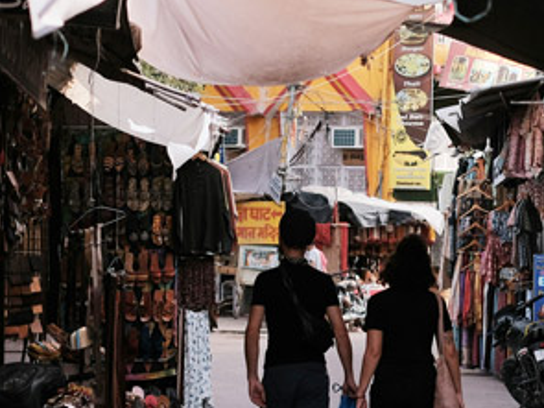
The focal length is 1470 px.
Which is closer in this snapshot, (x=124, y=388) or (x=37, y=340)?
(x=37, y=340)

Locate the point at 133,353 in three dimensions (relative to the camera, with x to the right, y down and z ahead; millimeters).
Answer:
(-1297, 1410, 14000)

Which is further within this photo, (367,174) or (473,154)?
(367,174)

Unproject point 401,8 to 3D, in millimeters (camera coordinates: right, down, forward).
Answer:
(718, -1088, 8149)

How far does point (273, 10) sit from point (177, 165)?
5182mm

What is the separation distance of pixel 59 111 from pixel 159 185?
145cm

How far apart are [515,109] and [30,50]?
38.9 ft

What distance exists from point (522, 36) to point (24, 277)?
4292 mm

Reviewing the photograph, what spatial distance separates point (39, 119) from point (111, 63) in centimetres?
81

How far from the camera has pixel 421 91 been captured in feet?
80.9

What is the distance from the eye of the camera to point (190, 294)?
1430 centimetres

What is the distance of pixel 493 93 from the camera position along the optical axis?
1836cm

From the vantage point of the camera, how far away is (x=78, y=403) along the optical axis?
867cm

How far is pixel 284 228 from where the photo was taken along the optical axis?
922 centimetres

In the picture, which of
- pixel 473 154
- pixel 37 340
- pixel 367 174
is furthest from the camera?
pixel 367 174

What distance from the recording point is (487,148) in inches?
890

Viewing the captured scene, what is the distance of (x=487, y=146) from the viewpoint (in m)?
22.5

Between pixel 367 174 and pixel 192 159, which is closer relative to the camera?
pixel 192 159

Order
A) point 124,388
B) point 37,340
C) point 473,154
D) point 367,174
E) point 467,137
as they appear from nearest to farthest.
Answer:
point 37,340 < point 124,388 < point 467,137 < point 473,154 < point 367,174

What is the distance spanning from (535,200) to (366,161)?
79.0ft

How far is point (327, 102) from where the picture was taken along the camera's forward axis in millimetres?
42019

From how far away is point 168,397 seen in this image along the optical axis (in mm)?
14404

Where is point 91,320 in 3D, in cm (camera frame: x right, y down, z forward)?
(-155, 100, 1282)
